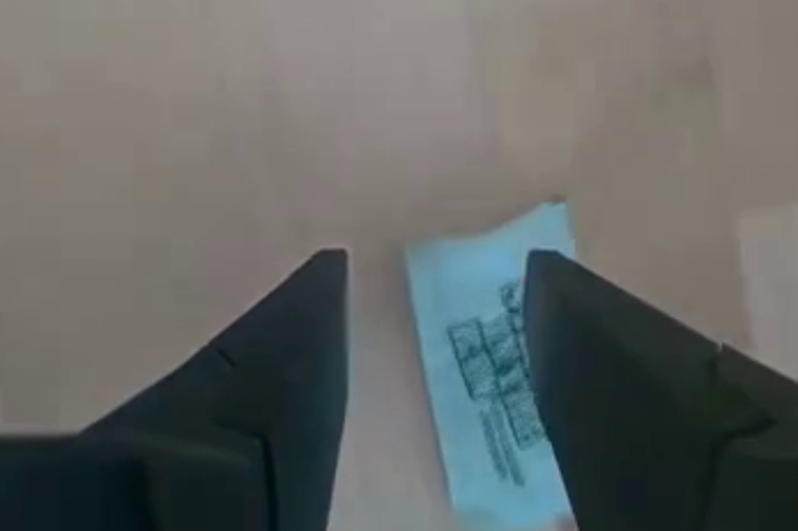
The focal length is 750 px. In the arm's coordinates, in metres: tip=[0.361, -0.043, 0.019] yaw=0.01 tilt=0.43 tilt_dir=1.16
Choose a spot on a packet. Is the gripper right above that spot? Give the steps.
Packet: pixel (488, 380)
Going straight down, the gripper lands at: (388, 282)
Offset right in the picture ≈ 0.019 m
Offset up in the picture ≈ -0.018 m
Picture right, in the arm's axes = (cos(yaw), sin(yaw)) = (cos(0.01), sin(0.01)) = (1.000, 0.010)
Picture up, in the arm's axes = (-sin(yaw), cos(yaw)) = (-0.010, 1.000)
Move = offset right * picture right + offset up * picture up = 0.019 * (1.000, 0.010) + (-0.018) * (-0.010, 1.000) = (0.019, -0.018) m
New position = tip + move = (0.361, -0.043) + (0.019, -0.018) = (0.380, -0.061) m
Distance to move = sqrt(0.019^2 + (-0.018)^2) = 0.026 m
Lined up (within 0.02 m)? 0.026 >= 0.02, so no
